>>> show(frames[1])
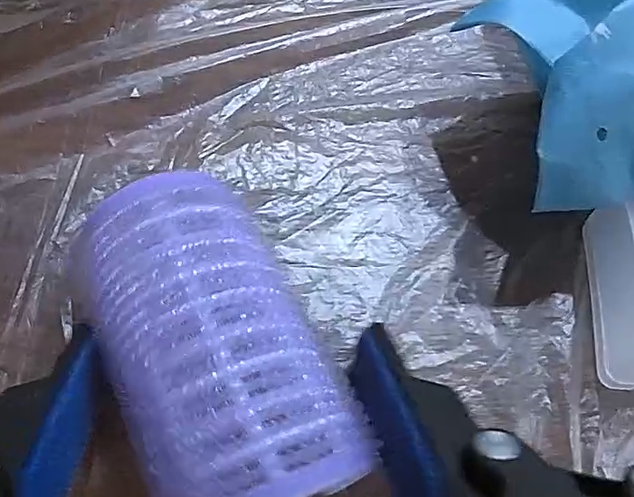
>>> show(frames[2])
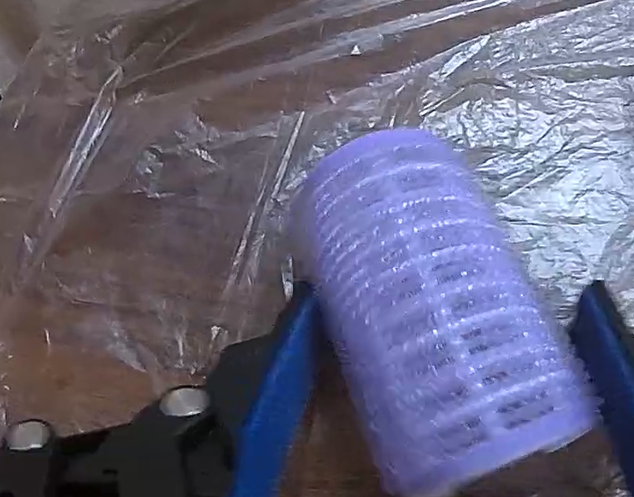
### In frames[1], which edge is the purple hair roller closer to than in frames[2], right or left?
Left.

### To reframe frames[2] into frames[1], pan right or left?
Right.

